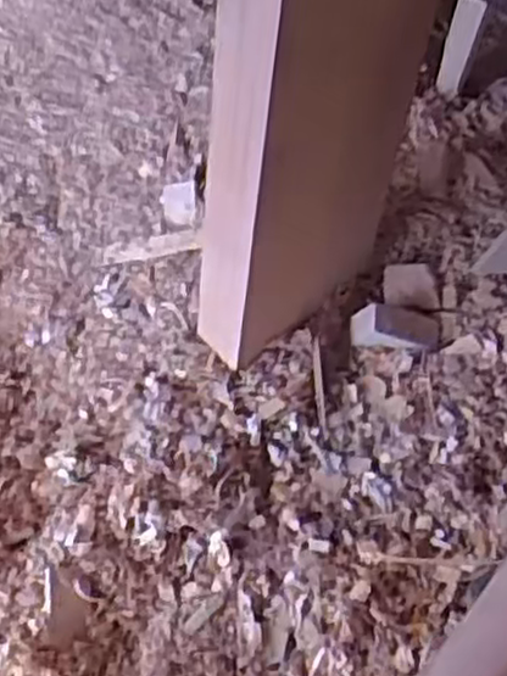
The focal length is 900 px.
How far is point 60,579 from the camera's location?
0.576 metres

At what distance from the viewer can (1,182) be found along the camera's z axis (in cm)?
79.8

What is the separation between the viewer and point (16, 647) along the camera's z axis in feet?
1.795

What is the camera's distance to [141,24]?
0.813 metres

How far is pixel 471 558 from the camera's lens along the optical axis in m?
0.578

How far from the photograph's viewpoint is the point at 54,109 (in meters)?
0.819

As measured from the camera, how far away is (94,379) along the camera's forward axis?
2.206 ft

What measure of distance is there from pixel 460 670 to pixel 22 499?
0.336m

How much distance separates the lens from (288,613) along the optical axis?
1.851 feet

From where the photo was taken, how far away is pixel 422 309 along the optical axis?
675 mm

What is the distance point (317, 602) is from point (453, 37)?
0.469 meters

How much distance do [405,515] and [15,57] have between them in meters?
0.534

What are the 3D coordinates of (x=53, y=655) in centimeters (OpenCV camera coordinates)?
(-12.3, 19.5, 54.3)

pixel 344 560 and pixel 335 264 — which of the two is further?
pixel 335 264

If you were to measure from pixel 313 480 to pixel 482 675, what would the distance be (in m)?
0.240

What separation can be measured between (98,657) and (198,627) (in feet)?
0.209

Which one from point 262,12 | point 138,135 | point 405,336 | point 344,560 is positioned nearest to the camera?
point 262,12

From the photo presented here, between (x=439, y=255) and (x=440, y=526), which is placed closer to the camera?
(x=440, y=526)

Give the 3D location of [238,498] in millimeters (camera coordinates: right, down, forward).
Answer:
(-10, 108, 599)

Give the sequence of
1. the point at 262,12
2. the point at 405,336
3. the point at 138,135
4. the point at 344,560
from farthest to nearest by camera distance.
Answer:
the point at 138,135
the point at 405,336
the point at 344,560
the point at 262,12

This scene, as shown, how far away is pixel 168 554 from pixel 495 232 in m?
0.345

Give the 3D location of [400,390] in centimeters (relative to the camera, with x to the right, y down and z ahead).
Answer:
(10.4, 3.7, 63.5)
